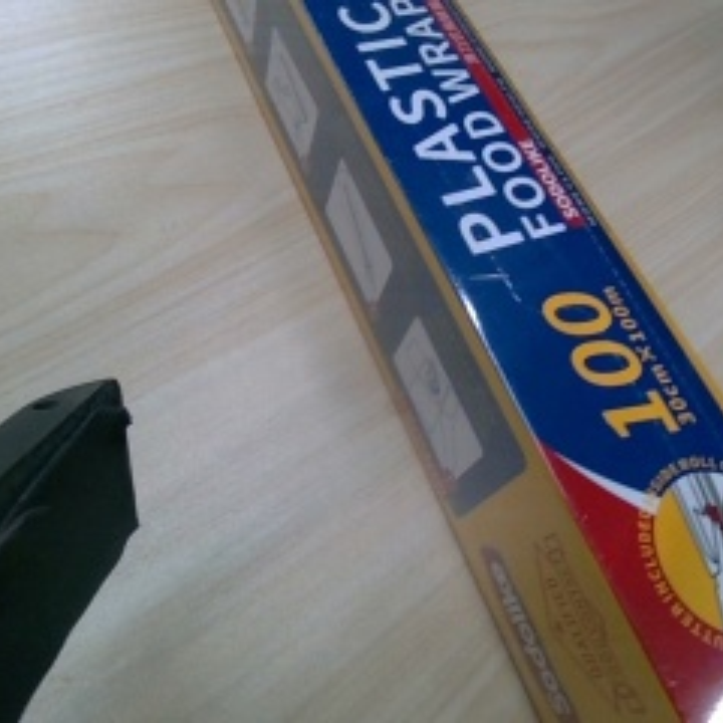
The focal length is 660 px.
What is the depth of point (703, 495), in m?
0.126
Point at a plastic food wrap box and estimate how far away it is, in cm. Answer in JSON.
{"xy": [558, 396], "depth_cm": 13.1}
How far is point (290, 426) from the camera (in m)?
0.173
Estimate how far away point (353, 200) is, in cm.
17.3
